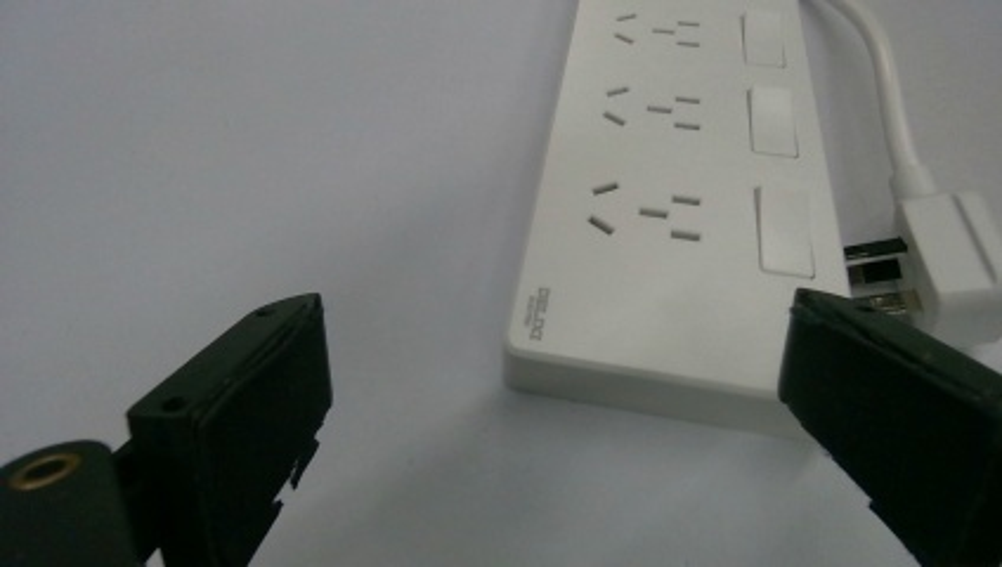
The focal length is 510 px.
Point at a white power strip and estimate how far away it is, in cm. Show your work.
Pixel: (684, 232)
Opposite edges: (543, 175), (836, 227)
Apparent size = sqrt((836 - 543)**2 + (227 - 175)**2) = 298 px
Real size ~ 8.4 cm
Distance from the camera = focal length * real size / apparent size = 510 * 8.4 / 298 = 14.4 cm
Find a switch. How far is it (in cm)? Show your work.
Pixel: (771, 100)
Opposite edges: (750, 122), (792, 122)
Apparent size = 792 - 750 = 42 px
Real size ~ 1.4 cm
Distance from the camera = focal length * real size / apparent size = 510 * 1.4 / 42 = 17.0 cm
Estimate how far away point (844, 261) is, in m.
0.138
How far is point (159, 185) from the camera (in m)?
0.194
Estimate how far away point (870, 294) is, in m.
0.152
